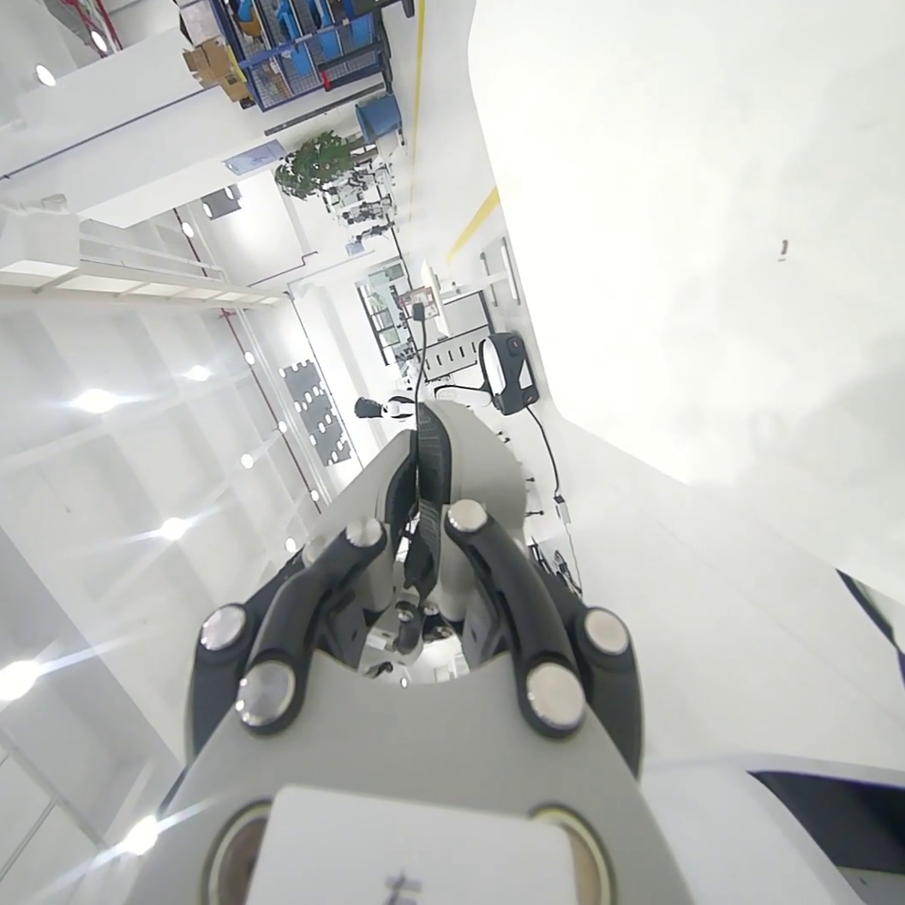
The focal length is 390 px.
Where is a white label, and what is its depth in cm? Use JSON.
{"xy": [328, 847], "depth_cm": 4.6}
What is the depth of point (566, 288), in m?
0.499
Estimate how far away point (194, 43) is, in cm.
366.2
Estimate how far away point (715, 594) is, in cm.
161.6
